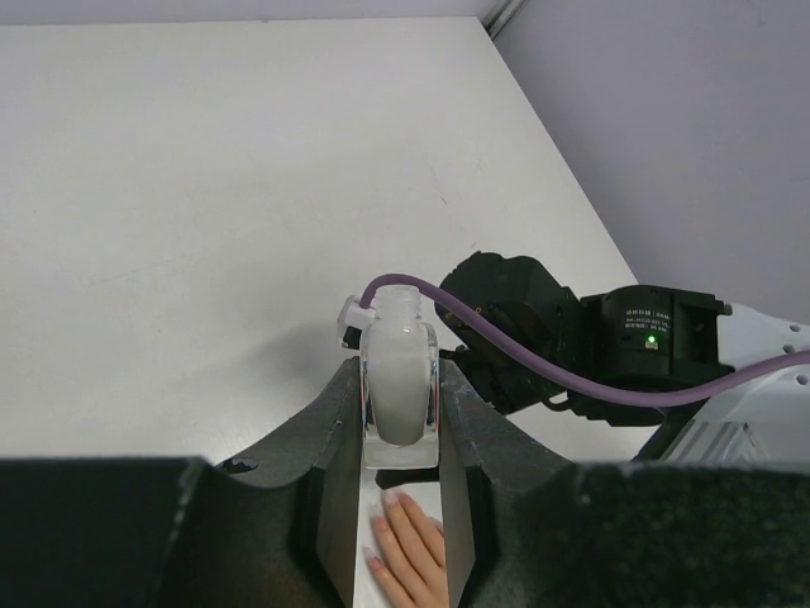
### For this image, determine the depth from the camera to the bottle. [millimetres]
124 mm

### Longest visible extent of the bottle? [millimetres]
49 mm

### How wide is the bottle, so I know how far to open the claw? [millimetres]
19 mm

